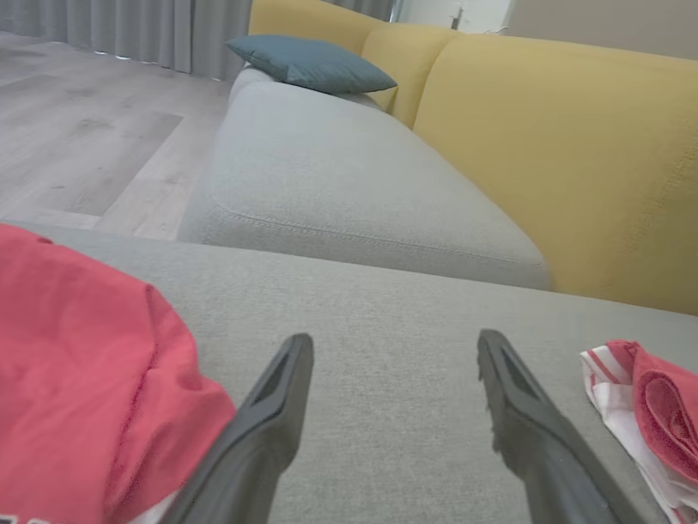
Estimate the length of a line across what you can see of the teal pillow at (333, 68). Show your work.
Physical span ≈ 66.2 cm
Edge pixels: (227, 43), (396, 84)
Span in the image = √((396 − 227)² + (84 − 43)²) = 174 px
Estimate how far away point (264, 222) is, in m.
0.520
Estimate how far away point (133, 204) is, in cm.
114.9
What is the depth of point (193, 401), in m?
0.163
